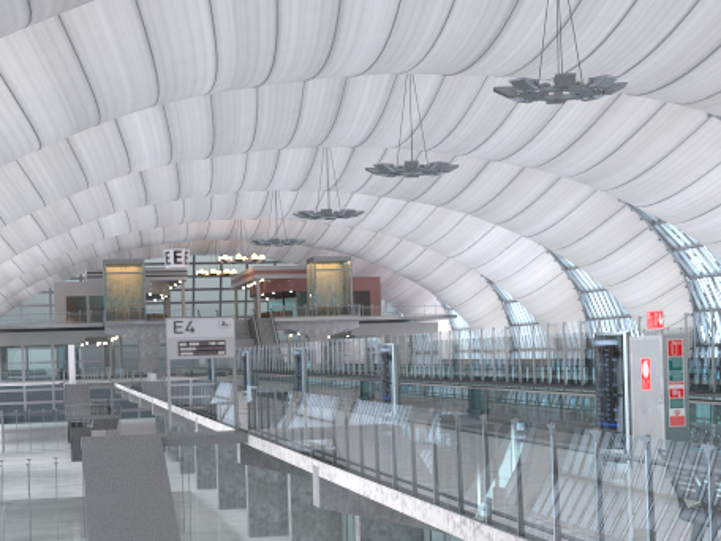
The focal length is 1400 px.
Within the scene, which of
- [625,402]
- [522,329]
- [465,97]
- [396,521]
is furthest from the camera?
[465,97]

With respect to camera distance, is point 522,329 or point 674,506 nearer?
point 674,506

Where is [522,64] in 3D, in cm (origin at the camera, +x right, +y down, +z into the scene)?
(587, -744, 5103)

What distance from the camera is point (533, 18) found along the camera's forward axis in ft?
154

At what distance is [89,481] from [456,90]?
39.1m

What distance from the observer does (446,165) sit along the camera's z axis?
58.6m

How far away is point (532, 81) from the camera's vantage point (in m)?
40.9

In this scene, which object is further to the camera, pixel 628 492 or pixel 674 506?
pixel 628 492

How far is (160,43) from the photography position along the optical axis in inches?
1739

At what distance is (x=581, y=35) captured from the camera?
48351mm

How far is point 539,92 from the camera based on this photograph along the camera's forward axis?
41.7 metres

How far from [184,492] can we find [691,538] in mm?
43292

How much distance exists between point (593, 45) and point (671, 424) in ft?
109

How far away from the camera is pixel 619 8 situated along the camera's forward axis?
46843 mm

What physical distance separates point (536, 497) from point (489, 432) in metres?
1.41

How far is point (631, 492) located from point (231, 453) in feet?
173

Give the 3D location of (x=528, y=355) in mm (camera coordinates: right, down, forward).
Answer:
(3766, 1894, 31169)

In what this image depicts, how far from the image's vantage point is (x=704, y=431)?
19.3 metres

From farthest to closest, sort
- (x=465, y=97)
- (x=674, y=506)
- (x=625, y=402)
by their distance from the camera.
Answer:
(x=465, y=97) → (x=625, y=402) → (x=674, y=506)

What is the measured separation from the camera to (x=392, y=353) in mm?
32559

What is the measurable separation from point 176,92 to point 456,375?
1686cm

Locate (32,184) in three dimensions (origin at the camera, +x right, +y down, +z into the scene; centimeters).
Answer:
(-1437, -374, 6232)

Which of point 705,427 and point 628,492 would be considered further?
point 705,427
